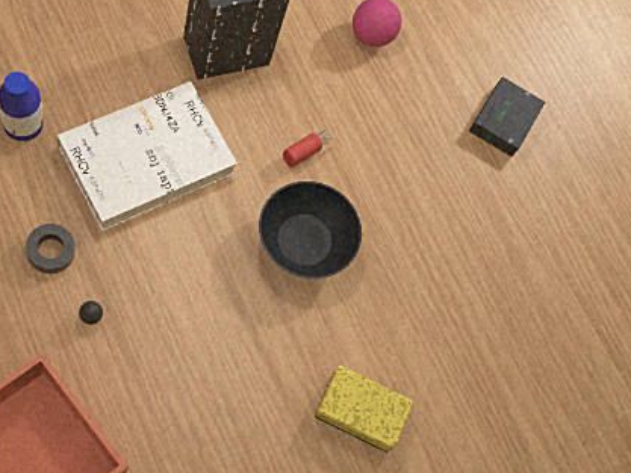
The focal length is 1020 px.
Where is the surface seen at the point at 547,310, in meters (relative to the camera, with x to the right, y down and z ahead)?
(0.298, 0.097, 1.341)

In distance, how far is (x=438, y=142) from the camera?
4.593ft

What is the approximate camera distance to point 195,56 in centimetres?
133.7

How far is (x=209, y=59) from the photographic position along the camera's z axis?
4.333 feet

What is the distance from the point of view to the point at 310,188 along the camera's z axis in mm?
1299

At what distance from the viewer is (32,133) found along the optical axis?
4.165 ft

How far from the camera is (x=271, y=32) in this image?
4.298ft

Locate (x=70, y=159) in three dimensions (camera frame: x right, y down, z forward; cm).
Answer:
(-30.4, -9.6, 124.8)

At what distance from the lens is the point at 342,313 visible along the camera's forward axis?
1282mm

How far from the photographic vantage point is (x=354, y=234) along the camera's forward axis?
4.229ft

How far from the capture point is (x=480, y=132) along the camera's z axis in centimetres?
140.3

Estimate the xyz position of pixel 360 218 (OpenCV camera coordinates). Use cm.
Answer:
(5.9, -2.3, 133.5)
